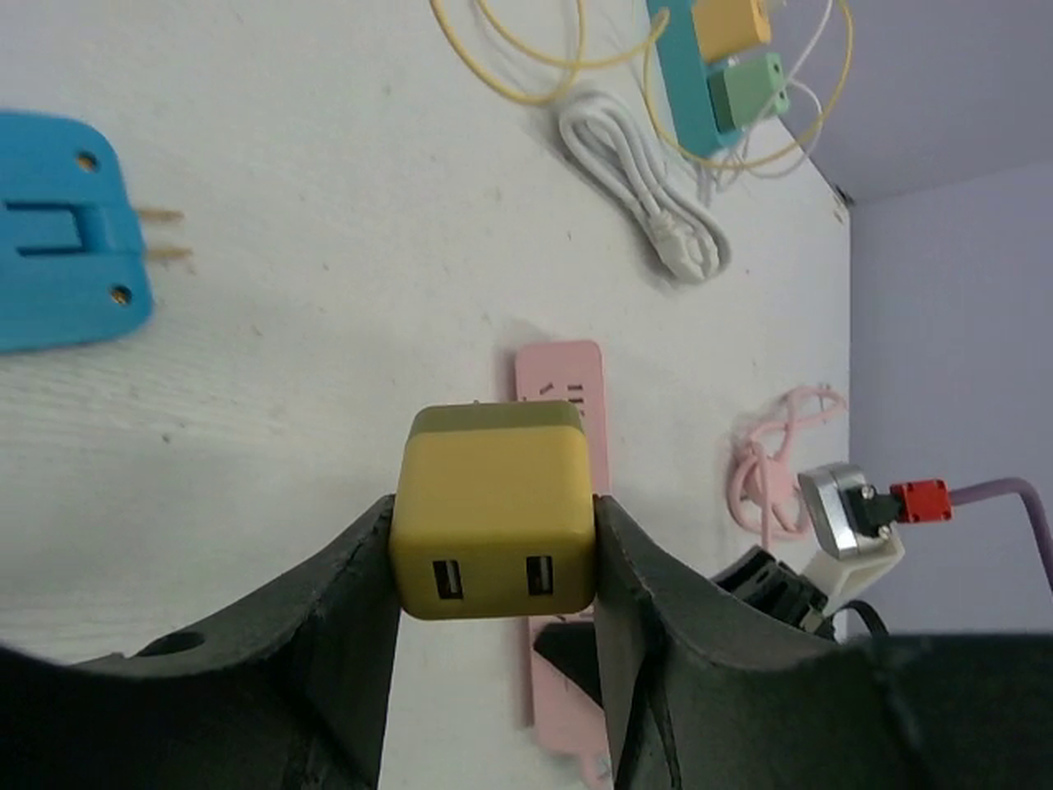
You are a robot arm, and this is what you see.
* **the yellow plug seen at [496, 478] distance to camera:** 13.0 centimeters
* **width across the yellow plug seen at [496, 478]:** 3.9 centimeters
